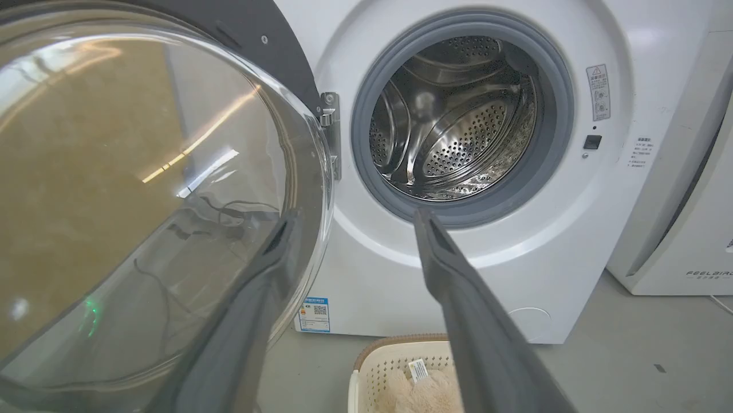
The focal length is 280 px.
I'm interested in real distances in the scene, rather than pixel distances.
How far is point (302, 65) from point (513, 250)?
46.3 cm

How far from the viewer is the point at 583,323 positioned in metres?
0.68

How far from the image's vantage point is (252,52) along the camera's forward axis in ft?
0.85

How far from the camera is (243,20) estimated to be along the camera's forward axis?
0.814ft

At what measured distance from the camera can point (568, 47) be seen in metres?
0.36

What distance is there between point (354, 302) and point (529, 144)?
0.44 metres

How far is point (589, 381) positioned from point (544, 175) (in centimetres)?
46.4

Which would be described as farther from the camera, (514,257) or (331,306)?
(331,306)

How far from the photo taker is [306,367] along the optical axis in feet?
1.94

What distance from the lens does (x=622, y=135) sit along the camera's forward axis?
1.305 feet

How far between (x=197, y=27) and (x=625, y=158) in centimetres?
56.5

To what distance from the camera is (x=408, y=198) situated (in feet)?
1.68

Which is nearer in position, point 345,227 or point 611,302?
point 345,227

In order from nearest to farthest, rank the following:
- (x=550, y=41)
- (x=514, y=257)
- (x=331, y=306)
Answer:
(x=550, y=41) → (x=514, y=257) → (x=331, y=306)

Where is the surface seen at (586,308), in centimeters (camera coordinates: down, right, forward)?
(29.2, 59.8, 72.0)

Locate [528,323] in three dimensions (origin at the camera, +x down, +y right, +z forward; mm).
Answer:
(259, 347, 570)

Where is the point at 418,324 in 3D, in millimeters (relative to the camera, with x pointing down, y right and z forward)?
(266, 119, 591)

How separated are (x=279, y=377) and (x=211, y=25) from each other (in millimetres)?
622

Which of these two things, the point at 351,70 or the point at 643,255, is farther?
the point at 643,255

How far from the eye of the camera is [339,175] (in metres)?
0.47

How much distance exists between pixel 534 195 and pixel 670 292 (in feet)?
2.22

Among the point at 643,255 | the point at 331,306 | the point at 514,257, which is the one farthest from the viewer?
the point at 643,255

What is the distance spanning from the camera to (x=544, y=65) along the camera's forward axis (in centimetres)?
37.4
